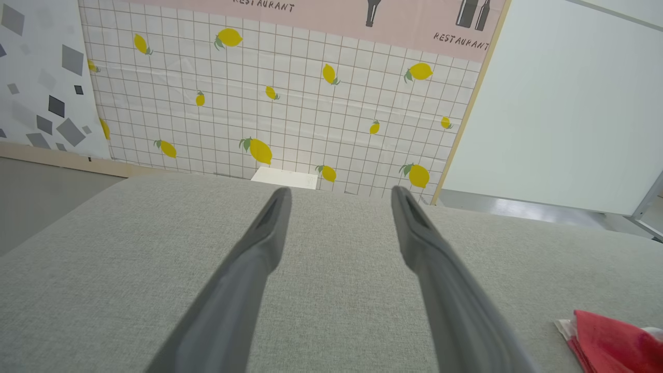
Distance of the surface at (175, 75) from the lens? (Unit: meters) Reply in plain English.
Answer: Measured from the camera, the surface at (175, 75) is 0.799 meters away.
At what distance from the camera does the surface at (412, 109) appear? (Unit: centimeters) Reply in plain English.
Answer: The estimated depth of the surface at (412, 109) from the camera is 83.1 centimeters.
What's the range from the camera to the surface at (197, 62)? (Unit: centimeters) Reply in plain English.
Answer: The distance between the lens and the surface at (197, 62) is 77.8 centimeters.
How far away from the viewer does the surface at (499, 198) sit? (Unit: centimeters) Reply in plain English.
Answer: The camera sees the surface at (499, 198) at a depth of 118.6 centimeters.
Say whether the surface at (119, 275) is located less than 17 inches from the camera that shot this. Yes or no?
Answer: yes
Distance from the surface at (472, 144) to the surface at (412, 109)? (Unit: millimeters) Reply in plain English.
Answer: The vector from the surface at (412, 109) to the surface at (472, 144) has a length of 421 millimeters.
